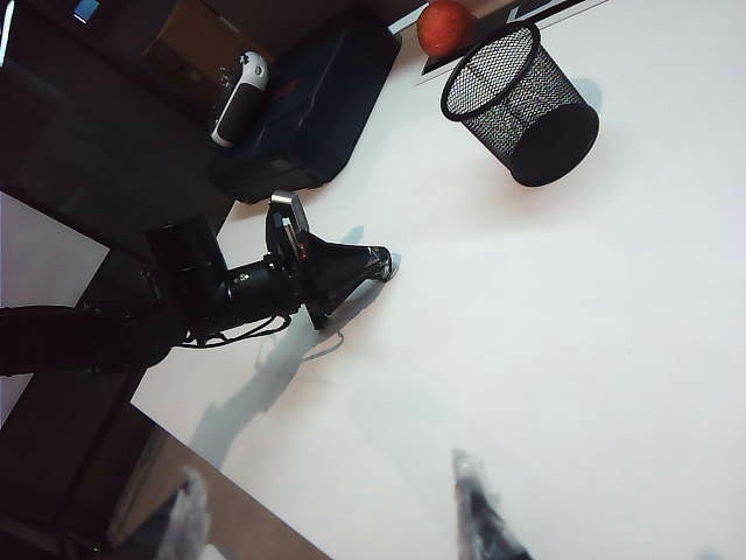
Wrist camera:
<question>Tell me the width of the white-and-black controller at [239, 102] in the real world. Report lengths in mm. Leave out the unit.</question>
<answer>59</answer>
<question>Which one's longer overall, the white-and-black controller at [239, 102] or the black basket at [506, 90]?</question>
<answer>white-and-black controller</answer>
